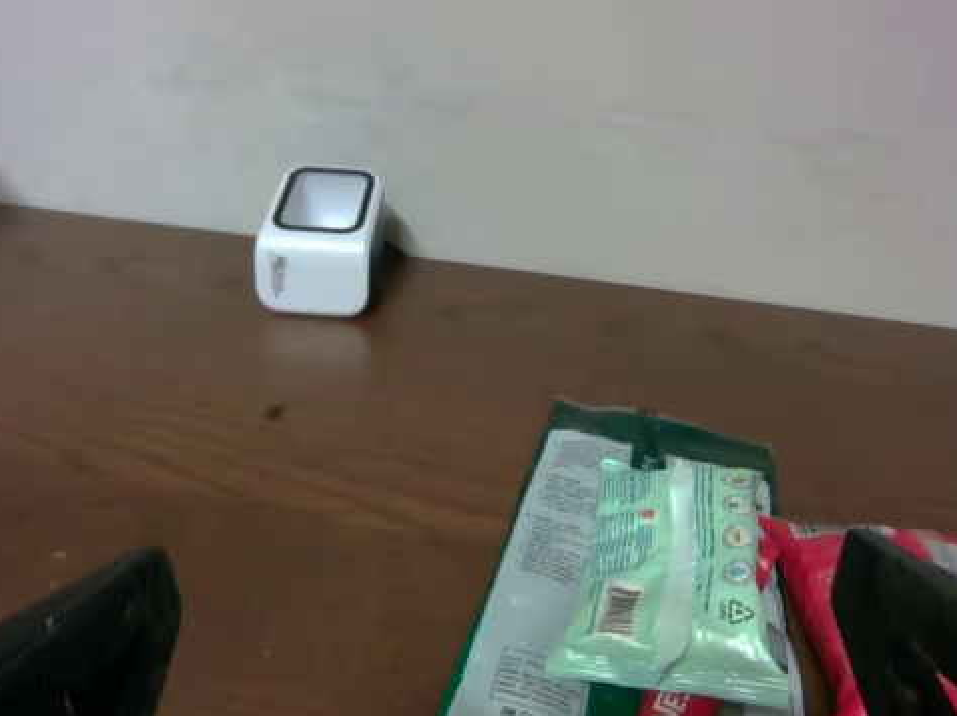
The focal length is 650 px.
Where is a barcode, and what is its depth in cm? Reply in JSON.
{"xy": [622, 594], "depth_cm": 26.6}
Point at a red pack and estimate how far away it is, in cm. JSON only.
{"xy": [809, 542], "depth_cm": 30.5}
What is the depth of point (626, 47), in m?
0.515
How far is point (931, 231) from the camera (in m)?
0.546
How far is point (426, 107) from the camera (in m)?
0.565
